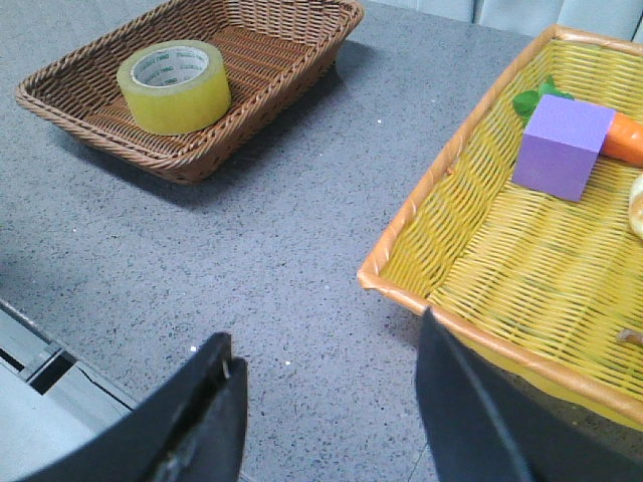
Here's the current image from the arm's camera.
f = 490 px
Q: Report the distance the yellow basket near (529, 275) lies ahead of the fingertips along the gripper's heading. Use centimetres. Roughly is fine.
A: 25 centimetres.
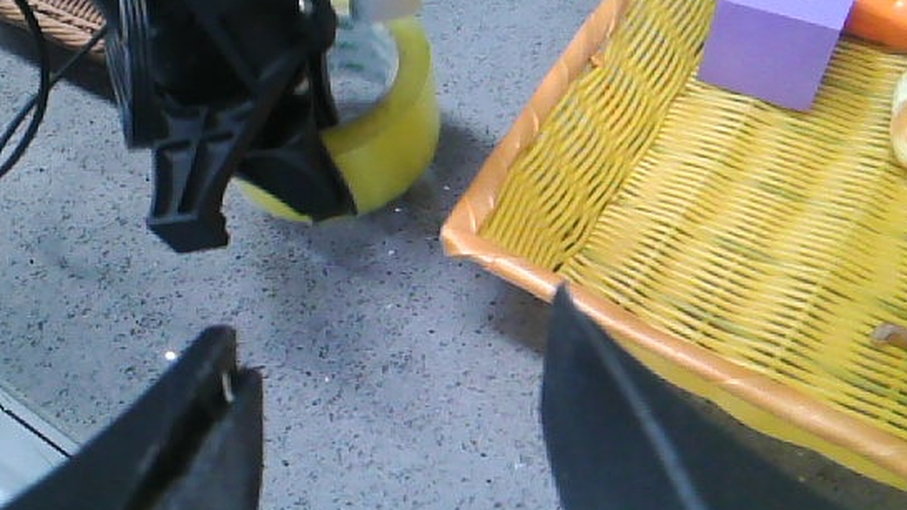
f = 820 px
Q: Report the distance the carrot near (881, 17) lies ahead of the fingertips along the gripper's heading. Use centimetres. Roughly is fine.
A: 35 centimetres.
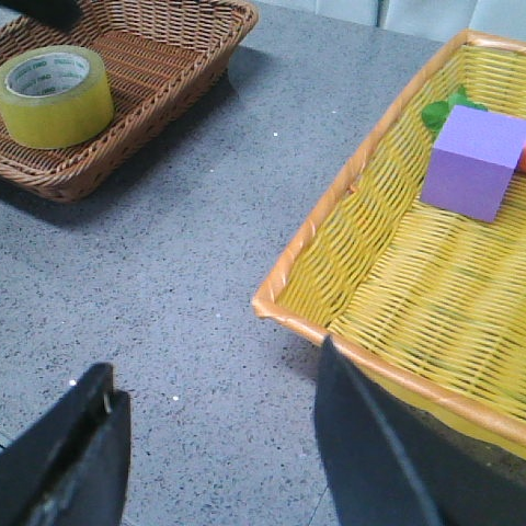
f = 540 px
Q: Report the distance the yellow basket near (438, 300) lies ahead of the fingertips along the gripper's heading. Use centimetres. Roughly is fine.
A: 25 centimetres.
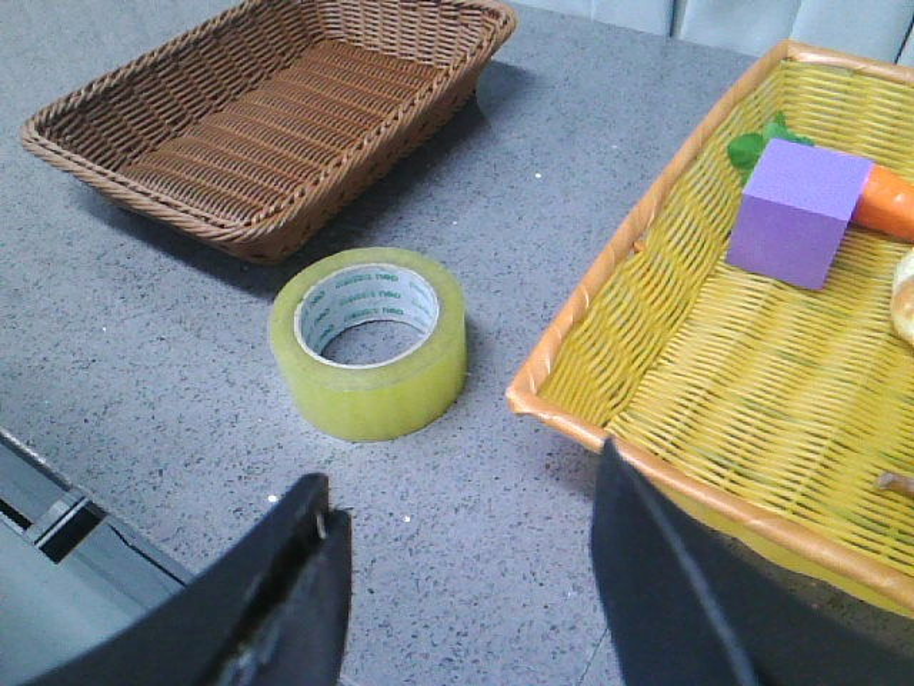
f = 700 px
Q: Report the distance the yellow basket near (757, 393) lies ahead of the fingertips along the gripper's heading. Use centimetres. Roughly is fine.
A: 26 centimetres.
